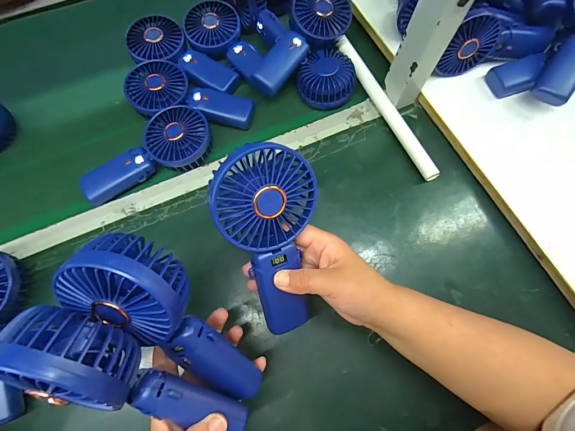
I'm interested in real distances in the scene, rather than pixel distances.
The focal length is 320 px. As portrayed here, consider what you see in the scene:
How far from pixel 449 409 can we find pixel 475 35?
46.0 cm

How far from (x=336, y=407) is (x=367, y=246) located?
18.7 cm

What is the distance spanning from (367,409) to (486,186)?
0.317 meters

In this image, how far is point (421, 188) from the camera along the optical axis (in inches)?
17.14

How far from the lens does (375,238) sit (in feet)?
1.371

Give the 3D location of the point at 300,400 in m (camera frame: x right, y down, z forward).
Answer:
(0.014, 0.205, 0.364)

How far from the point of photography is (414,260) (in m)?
0.410

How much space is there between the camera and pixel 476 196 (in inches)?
17.18

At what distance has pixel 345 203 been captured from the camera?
432mm

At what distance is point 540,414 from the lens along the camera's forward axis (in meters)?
0.287

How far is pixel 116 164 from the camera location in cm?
41.5

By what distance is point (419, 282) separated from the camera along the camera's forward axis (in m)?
0.404

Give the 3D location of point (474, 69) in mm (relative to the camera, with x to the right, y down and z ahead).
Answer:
(276, -217, 462)

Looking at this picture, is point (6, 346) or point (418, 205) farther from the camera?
point (418, 205)

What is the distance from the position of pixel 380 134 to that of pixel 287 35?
0.641ft

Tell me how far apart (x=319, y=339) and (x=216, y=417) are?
166mm

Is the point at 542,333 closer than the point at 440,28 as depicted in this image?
No

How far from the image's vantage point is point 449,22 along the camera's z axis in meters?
0.325

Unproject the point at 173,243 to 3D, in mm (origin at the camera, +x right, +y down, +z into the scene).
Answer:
(-148, 36, 410)

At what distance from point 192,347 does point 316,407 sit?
0.609 ft

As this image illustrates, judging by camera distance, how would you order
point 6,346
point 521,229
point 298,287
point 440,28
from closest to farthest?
point 6,346 < point 298,287 < point 440,28 < point 521,229

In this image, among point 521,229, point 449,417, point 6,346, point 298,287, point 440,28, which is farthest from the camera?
point 521,229

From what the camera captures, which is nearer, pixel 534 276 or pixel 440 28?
pixel 440 28
